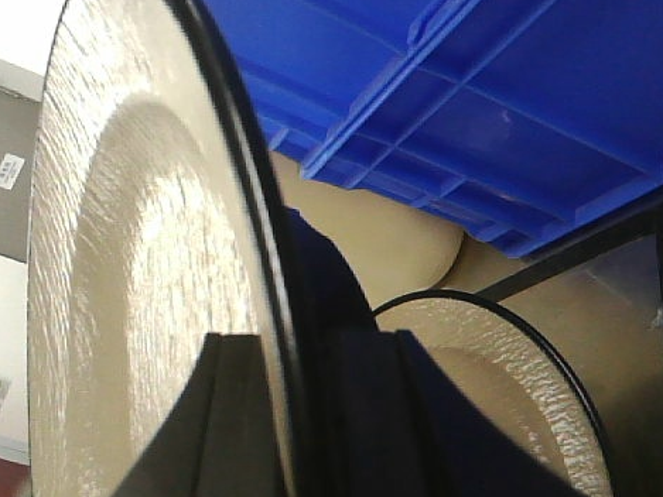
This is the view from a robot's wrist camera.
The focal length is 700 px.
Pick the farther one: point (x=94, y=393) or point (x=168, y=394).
point (x=94, y=393)
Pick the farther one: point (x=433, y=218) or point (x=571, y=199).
point (x=433, y=218)
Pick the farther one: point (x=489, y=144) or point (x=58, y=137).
point (x=489, y=144)
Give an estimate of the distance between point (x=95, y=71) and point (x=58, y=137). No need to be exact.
5 centimetres
